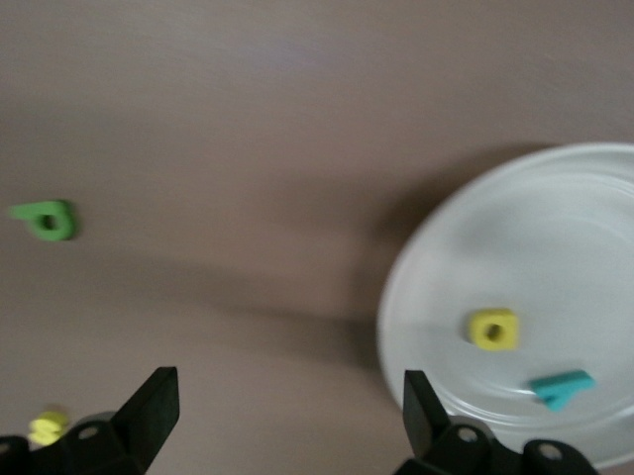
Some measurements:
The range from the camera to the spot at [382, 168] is 20.9 cm.
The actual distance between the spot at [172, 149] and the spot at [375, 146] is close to 11.3 cm.
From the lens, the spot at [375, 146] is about 20.6 cm away.
